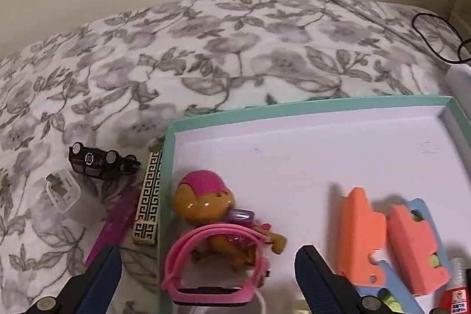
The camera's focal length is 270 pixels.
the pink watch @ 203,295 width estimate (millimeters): 62
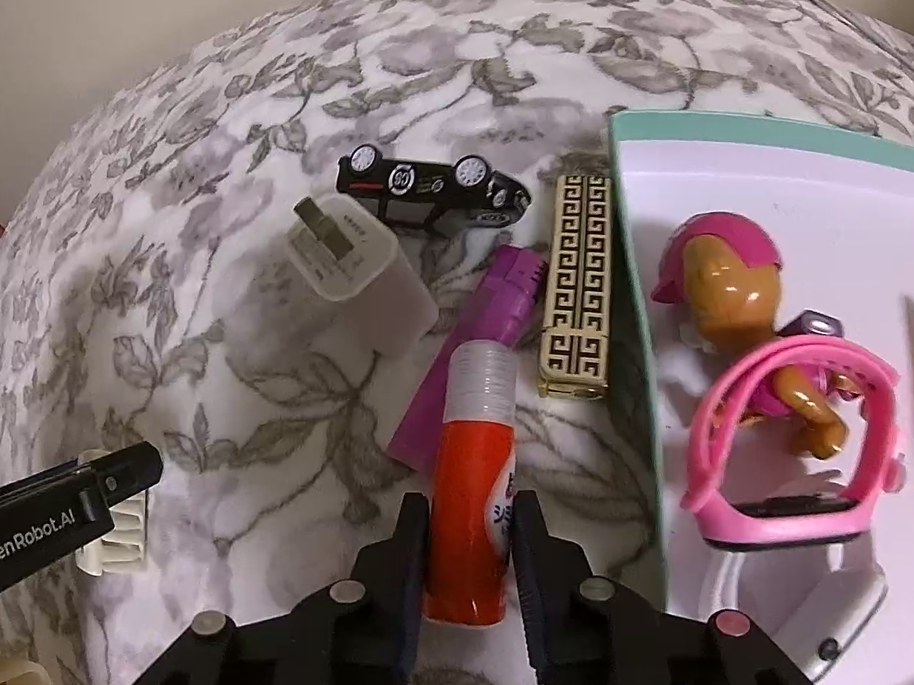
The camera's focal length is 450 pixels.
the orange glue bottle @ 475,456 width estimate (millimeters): 20
